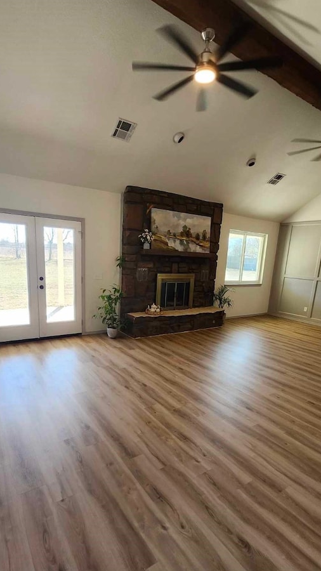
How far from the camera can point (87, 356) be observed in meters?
4.00

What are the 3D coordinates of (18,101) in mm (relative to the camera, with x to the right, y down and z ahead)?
(-1597, -2030, 3331)

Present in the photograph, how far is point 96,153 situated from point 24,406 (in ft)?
11.8

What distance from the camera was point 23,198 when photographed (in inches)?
174

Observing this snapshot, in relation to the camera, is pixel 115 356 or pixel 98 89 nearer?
pixel 98 89

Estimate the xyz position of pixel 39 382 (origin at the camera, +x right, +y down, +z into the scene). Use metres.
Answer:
(-1.42, 1.16, 3.12)

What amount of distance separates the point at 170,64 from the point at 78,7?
1.05 m

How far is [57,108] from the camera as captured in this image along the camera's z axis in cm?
352

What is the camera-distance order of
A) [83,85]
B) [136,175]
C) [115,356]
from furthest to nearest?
[136,175] > [115,356] > [83,85]

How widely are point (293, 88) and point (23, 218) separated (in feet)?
13.2

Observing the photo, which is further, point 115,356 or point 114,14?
point 115,356

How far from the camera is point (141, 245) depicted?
5397mm

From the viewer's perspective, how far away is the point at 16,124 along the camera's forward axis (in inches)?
142

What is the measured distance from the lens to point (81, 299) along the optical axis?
5.03m

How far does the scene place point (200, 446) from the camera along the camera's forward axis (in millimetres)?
2142

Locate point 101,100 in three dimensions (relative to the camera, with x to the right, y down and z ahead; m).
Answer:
(-0.70, -2.15, 3.53)

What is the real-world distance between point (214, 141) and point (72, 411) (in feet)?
14.1

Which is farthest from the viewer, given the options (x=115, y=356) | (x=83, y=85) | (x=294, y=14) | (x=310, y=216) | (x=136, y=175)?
(x=310, y=216)

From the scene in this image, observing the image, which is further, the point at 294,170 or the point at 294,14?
the point at 294,170

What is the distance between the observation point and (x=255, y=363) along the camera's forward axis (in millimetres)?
4080

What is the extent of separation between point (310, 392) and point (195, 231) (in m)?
3.89

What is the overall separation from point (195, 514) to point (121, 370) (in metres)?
2.19

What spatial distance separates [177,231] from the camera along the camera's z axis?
5.80m
